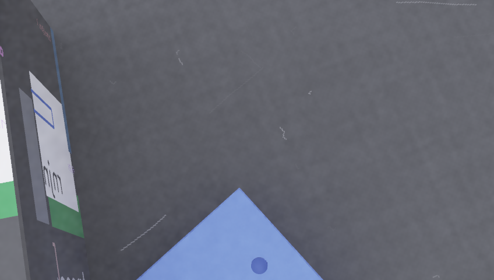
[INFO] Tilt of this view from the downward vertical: 12°
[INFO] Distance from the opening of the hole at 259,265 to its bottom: 0.3 cm
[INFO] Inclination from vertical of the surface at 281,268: 90°
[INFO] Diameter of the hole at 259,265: 0.5 cm
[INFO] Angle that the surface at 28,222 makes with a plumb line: 0°
